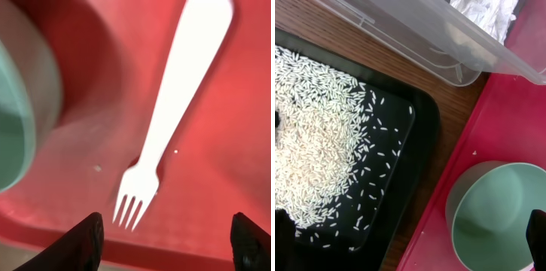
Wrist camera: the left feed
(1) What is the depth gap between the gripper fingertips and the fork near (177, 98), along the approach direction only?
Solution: 2.1 in
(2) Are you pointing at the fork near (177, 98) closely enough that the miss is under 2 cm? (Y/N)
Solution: N
